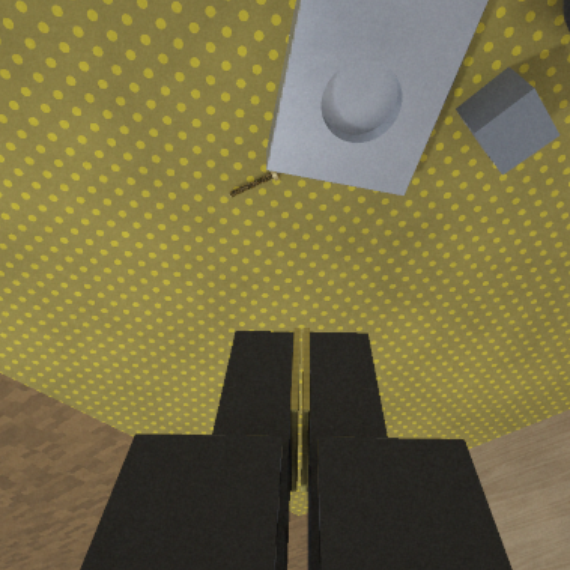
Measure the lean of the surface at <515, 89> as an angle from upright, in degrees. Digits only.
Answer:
0
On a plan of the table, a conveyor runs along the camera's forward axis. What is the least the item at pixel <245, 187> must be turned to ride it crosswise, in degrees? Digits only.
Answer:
26
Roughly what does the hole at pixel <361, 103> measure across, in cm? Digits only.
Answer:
3.1
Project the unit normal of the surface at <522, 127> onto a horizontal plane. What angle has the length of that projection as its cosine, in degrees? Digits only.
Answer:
90
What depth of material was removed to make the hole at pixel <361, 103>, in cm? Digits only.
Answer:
0.8
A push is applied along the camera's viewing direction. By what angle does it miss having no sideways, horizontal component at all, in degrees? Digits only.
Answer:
41
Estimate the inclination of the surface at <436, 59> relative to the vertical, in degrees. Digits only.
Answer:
90
